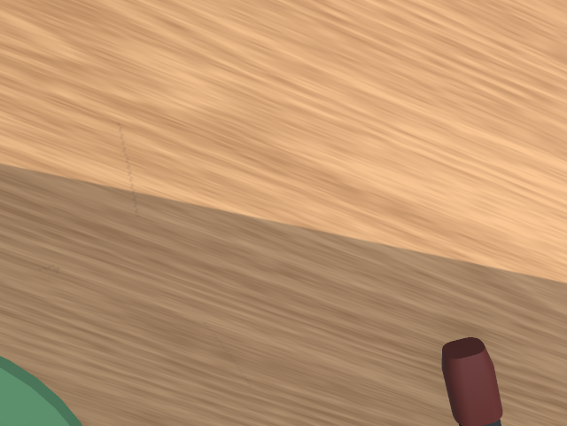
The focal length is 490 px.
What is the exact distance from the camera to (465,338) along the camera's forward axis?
13.5 centimetres

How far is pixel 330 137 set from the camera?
0.121m

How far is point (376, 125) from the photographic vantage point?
121mm

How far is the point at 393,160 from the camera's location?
0.123 m

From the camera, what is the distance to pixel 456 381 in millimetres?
130

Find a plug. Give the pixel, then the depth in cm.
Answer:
(471,383), 12.9 cm

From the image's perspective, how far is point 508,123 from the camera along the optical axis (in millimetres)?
121

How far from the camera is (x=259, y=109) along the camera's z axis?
11.9 centimetres

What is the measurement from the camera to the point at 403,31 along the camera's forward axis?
115 mm
